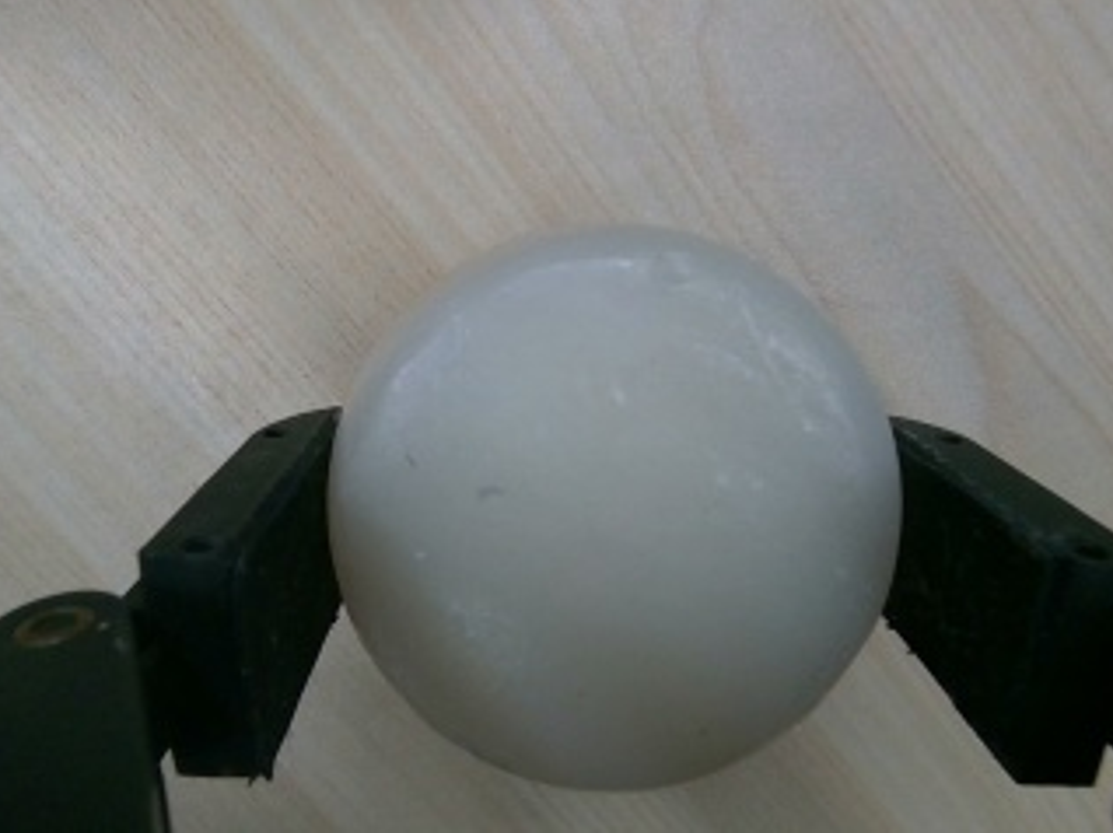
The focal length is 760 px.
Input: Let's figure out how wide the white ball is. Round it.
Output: Around 0.06 m, I'd say.
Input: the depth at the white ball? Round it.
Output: The white ball sits about 0.08 m away.
